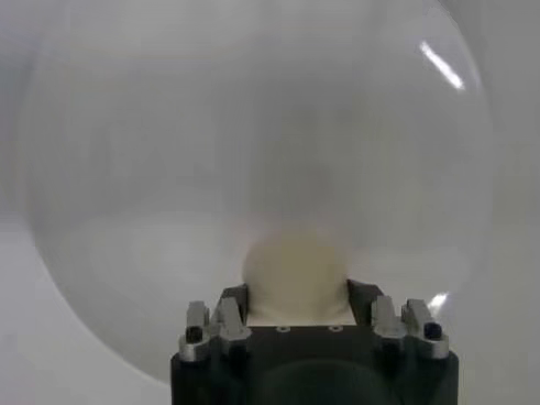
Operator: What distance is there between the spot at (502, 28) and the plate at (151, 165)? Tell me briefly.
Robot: About 28.2 cm.
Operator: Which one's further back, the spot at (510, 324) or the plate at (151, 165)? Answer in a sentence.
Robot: The farther one is the spot at (510, 324).
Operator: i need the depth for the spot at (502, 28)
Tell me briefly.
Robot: Estimated at 27.4 cm.
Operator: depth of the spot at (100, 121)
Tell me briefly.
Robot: Estimated at 23.7 cm.
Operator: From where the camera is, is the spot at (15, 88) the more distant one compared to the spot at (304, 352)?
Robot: Yep
